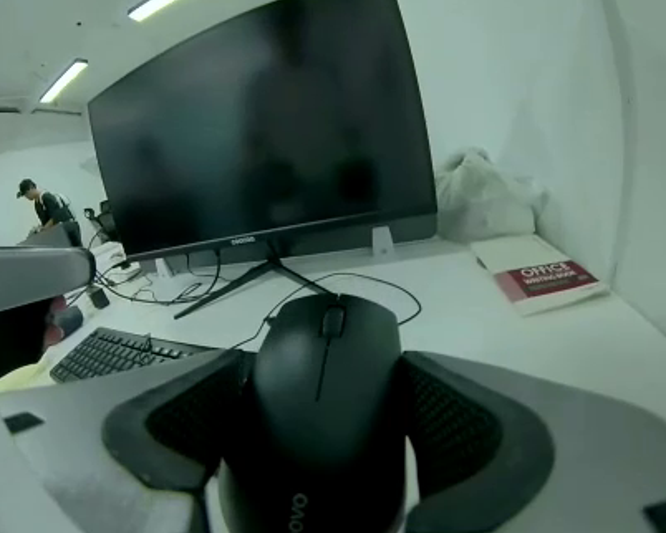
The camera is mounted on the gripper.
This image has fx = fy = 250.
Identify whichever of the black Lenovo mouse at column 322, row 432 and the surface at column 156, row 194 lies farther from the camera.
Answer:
surface at column 156, row 194
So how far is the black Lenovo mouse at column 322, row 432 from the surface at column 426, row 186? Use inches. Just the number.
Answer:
12.9
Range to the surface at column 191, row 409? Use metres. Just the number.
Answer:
0.071
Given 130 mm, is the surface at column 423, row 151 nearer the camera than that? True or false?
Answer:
false
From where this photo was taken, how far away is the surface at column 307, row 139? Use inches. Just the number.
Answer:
12.5
